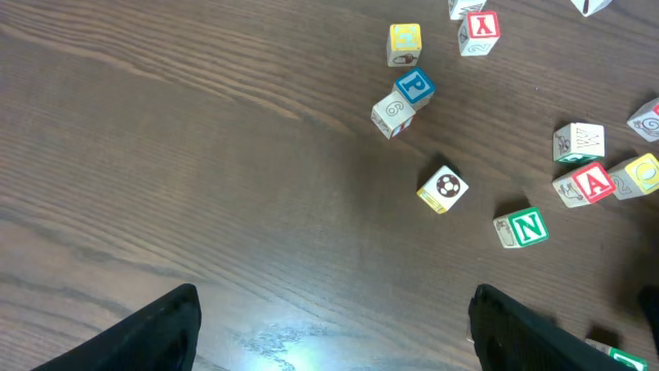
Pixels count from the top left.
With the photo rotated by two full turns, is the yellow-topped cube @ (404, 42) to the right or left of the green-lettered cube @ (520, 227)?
Left
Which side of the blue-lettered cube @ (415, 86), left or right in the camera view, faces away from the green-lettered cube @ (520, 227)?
Left
